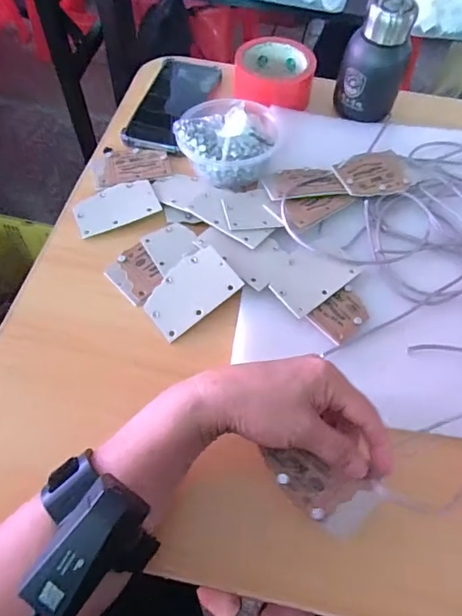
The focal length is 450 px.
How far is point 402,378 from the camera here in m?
0.373

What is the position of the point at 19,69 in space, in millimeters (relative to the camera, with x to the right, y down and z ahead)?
(-823, -928, 1754)

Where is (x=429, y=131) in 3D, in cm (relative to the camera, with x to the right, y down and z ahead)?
(23.3, -20.7, 52.9)

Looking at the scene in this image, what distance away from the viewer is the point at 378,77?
0.508m

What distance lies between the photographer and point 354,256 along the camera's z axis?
17.00 inches

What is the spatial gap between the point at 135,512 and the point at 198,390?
80mm

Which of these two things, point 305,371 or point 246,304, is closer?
point 305,371

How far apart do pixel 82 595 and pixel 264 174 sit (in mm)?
406

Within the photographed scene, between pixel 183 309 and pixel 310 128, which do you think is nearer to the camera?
pixel 183 309

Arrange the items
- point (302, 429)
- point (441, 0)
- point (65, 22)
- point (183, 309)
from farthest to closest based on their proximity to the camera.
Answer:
point (65, 22) > point (441, 0) > point (183, 309) > point (302, 429)

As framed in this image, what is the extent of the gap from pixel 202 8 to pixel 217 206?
90.8 centimetres

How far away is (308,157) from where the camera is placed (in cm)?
50.2

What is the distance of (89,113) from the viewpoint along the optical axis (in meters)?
0.979

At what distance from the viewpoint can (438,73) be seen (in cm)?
98.8

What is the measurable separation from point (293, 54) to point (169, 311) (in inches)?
15.41

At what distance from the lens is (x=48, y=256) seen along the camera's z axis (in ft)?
1.417

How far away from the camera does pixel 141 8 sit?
1.080 m

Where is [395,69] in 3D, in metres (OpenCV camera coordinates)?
(0.187, -0.272, 0.512)

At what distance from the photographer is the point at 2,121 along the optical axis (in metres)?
1.634

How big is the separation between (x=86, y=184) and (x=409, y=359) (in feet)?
1.209

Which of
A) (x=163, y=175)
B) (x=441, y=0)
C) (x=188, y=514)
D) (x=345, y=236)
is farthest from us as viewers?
(x=441, y=0)

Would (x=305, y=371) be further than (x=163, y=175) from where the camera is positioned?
No

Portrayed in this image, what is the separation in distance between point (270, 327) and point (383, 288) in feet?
0.377
